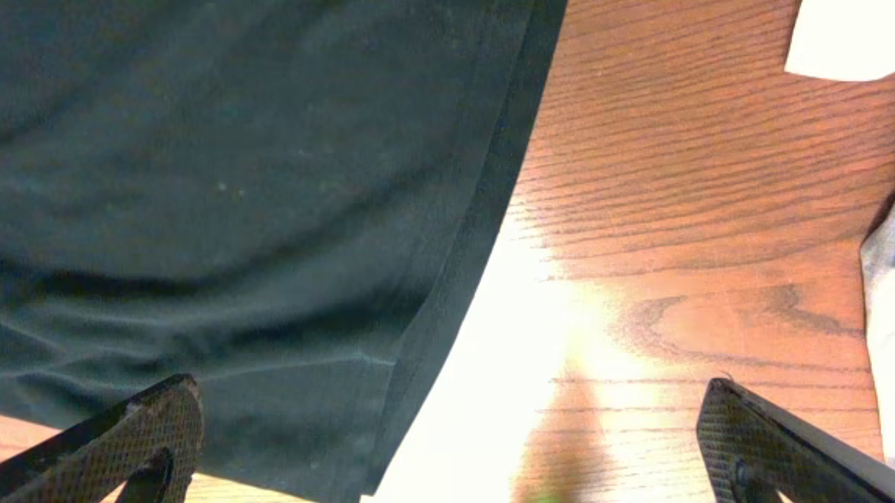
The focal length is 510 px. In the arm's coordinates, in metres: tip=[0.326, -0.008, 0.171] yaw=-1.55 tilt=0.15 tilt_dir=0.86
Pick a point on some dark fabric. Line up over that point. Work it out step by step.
Dark fabric: at (242, 117)
Spot straight below the gripper: (488, 186)
Error right in the image ≈ -0.132 m
Error up in the image ≈ 0.033 m
Image right, in the arm's axes = (cos(yaw), sin(yaw)) = (cos(-1.55), sin(-1.55)) = (0.021, -1.000)
Image up, in the arm's axes = (-sin(yaw), cos(yaw)) = (1.000, 0.021)
Move = error right × image right + error up × image up = -0.132 × (0.021, -1.000) + 0.033 × (1.000, 0.021) = (0.030, 0.133) m
Goal = tip + move = (0.326, -0.008) + (0.030, 0.133) = (0.356, 0.125) m
Distance to move = √(0.030² + 0.133²) = 0.136 m
Lined up already (within 0.02 m)? 0.136 ≥ 0.02, so no
